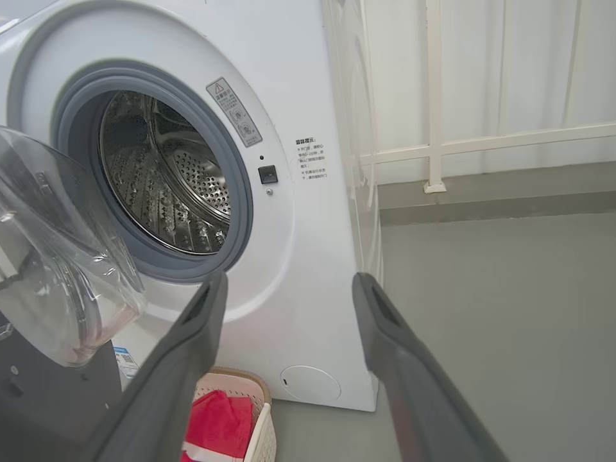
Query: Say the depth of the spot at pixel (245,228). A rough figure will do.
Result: Around 0.41 metres.
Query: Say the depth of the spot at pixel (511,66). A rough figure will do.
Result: Around 0.92 metres.
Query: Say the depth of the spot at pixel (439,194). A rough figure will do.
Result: Around 1.09 metres.
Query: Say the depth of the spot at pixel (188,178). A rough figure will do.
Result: Around 0.72 metres.
